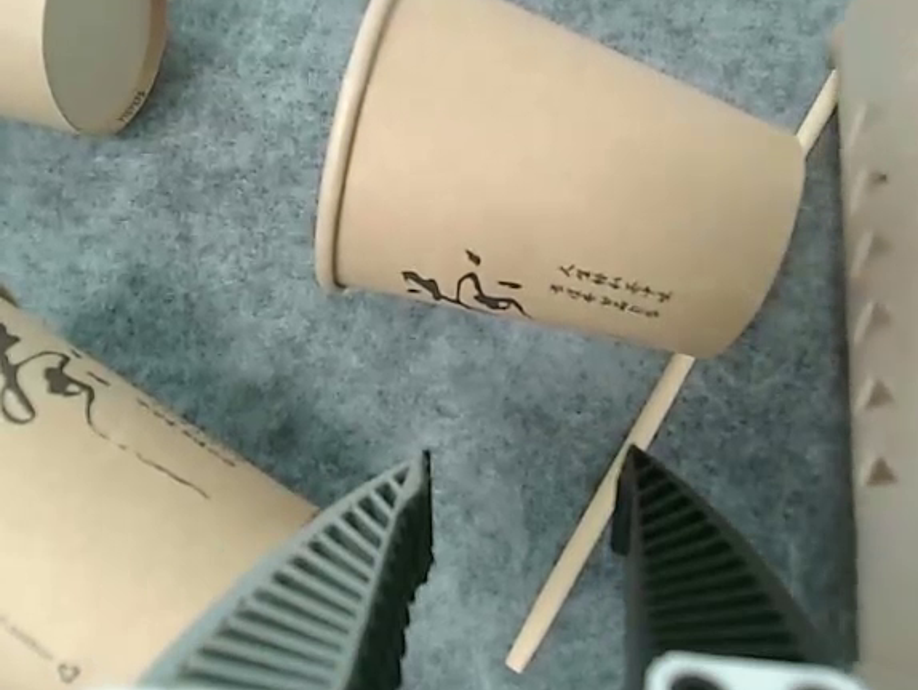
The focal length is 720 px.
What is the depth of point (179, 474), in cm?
13.5
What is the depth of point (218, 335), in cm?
18.8
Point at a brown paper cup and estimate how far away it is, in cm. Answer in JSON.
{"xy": [517, 170], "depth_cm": 13.1}
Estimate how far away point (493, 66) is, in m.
0.130
